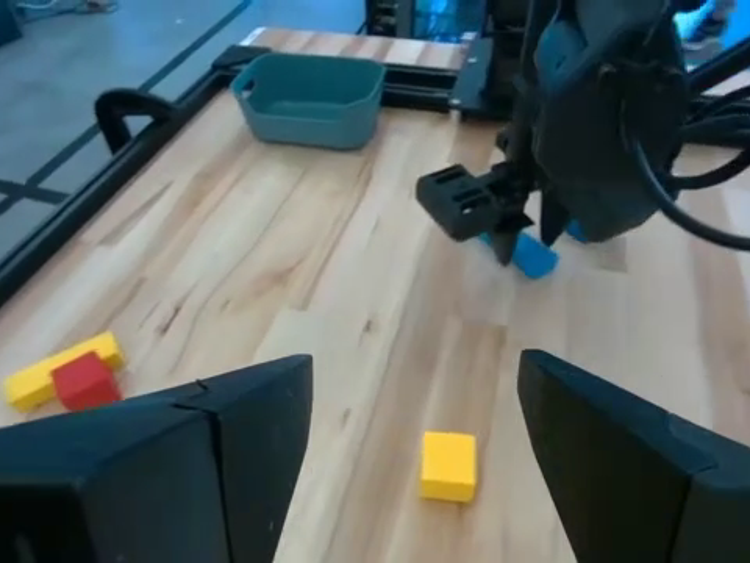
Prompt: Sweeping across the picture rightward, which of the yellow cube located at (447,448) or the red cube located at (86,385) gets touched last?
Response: The yellow cube

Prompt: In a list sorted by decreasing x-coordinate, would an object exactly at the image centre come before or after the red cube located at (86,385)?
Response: Before

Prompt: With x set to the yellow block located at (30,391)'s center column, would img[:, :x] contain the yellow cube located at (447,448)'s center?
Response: No

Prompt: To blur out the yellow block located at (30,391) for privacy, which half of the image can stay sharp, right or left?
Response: Right

